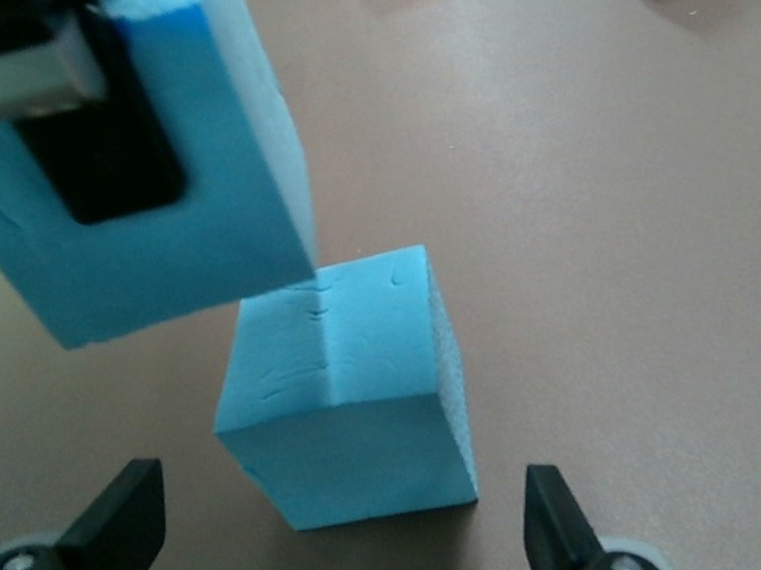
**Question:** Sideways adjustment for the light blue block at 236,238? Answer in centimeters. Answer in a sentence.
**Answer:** The left/right displacement of the light blue block at 236,238 relative to the tool tip is 2.3 cm to the left.

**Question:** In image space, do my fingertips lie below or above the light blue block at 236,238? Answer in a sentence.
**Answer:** In the photo, the fingertips are below the light blue block at 236,238.

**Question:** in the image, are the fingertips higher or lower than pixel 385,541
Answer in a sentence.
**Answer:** The fingertips are higher in the image.

